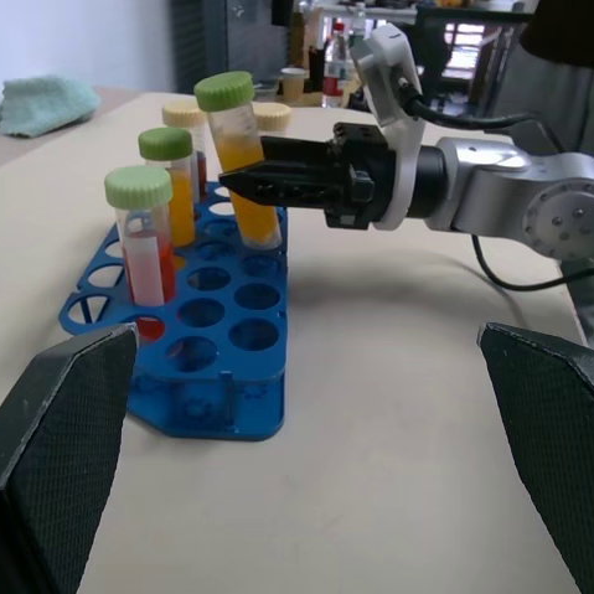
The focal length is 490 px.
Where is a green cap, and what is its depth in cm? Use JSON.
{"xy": [227, 91], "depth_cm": 25.7}
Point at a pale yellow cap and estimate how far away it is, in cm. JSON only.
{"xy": [182, 113], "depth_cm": 35.8}
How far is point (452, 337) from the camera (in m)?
0.327
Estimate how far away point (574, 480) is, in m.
0.071
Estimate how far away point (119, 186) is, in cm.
24.2
